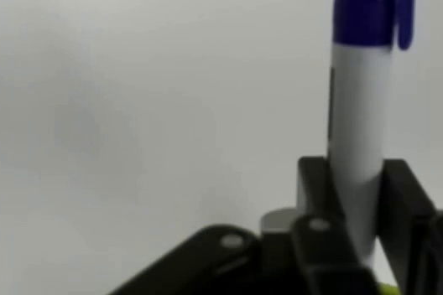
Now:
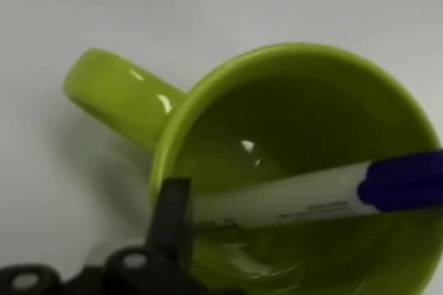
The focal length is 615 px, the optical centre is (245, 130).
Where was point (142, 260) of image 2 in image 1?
on the gripper
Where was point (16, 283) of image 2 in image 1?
on the gripper
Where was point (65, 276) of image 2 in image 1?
on the gripper
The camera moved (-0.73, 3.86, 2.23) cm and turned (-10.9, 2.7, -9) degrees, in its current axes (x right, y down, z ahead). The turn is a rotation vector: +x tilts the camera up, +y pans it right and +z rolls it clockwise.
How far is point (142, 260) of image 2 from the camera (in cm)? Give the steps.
In image 1: it moves with the camera, so can't triangulate
Estimated depth ≈ 11.6 cm
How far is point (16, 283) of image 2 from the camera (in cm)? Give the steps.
In image 1: it moves with the camera, so can't triangulate
Estimated depth ≈ 10.6 cm
